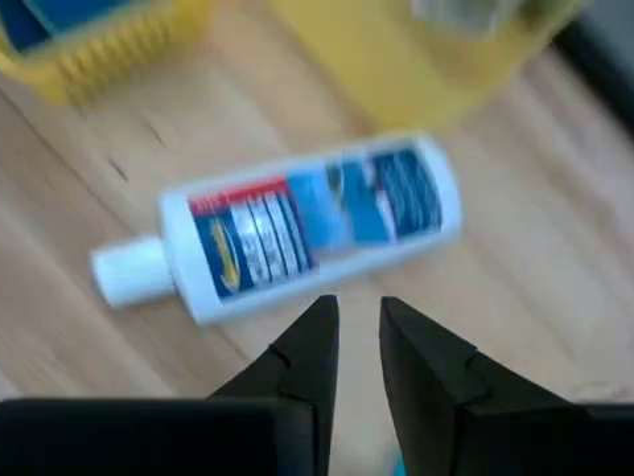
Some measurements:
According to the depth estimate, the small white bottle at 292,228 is 202 millimeters from the camera.
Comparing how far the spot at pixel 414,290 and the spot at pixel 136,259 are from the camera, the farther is the spot at pixel 414,290.
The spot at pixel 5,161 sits 204 millimeters from the camera.
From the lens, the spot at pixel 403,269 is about 251 millimeters away.
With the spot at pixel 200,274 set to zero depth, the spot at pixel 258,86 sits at 64 millimeters.
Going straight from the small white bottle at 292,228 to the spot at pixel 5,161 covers 140 millimeters.
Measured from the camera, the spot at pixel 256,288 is 197 millimeters away.
